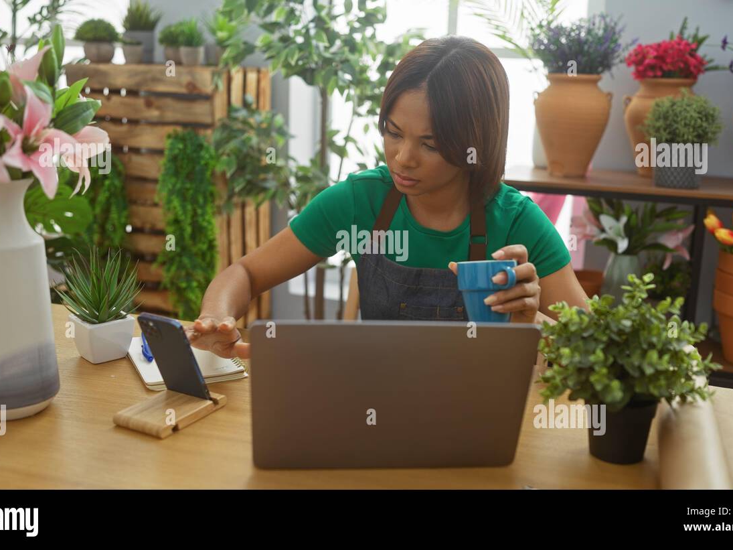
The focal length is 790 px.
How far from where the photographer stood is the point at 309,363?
3.02ft

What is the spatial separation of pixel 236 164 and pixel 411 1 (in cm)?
102

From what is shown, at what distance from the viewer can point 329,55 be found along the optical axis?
2855mm

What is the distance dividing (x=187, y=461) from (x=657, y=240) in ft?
6.84

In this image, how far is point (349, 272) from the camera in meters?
3.95

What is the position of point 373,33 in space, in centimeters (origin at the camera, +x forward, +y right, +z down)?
(292, 3, -90)

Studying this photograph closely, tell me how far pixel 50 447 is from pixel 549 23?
2.10 m

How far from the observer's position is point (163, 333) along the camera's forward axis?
1.13 metres

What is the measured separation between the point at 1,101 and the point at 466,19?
99.0 inches

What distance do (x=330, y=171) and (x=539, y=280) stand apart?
200 cm

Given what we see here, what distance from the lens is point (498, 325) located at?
0.92 m

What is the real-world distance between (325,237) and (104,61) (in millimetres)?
2129

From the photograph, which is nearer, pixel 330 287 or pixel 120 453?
pixel 120 453

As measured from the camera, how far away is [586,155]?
2.59 m

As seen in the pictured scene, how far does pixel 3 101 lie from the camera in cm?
100

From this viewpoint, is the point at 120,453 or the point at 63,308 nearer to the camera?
the point at 120,453

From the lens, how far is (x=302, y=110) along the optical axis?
11.8ft

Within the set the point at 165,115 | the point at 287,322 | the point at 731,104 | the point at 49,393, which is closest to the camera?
the point at 287,322

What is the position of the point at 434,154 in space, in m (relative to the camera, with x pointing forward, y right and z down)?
(1.47, 0.13, -0.23)

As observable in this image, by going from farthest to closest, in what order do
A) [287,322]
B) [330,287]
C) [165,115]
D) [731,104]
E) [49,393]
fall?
[330,287]
[165,115]
[731,104]
[49,393]
[287,322]

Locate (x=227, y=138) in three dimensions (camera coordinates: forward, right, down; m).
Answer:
(3.13, -0.55, -0.54)

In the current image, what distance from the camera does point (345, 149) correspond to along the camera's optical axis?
9.90 ft

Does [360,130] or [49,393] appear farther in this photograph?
[360,130]
